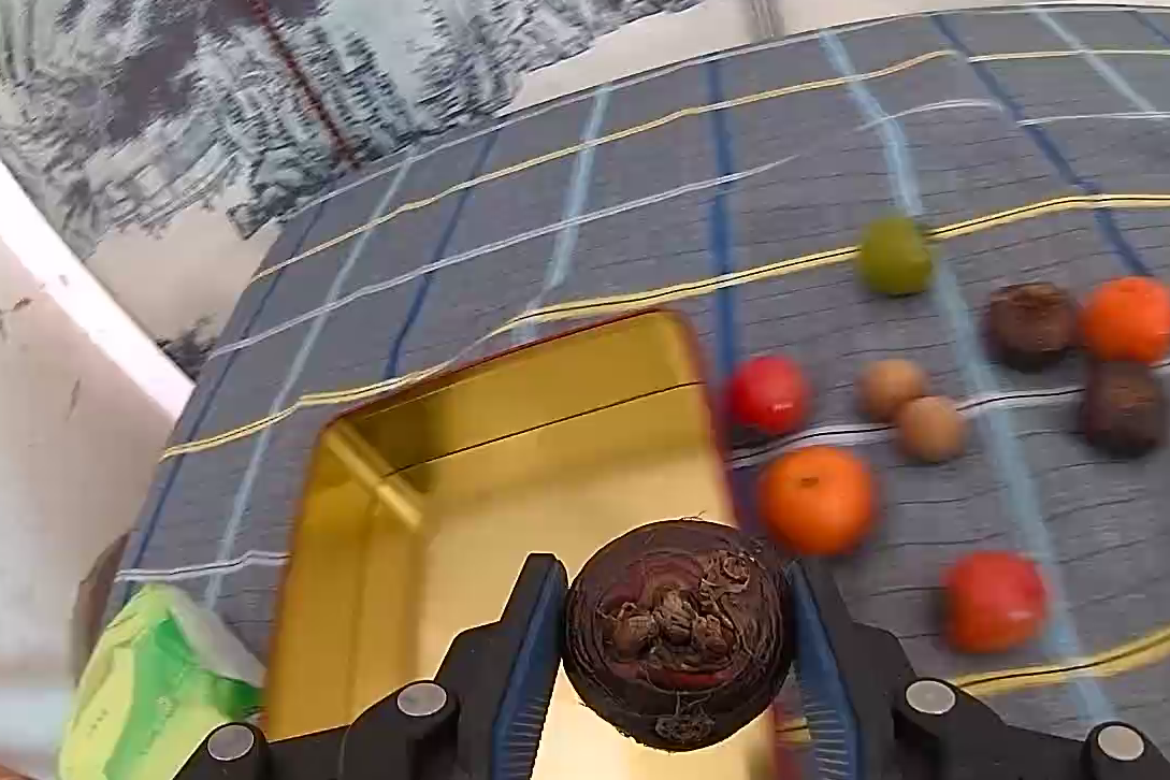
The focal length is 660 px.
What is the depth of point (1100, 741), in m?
0.063
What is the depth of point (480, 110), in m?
0.669
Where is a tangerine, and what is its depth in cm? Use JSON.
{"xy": [1125, 316], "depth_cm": 21.3}
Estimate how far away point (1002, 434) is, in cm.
23.3
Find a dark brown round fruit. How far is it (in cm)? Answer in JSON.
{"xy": [678, 646], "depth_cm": 9.8}
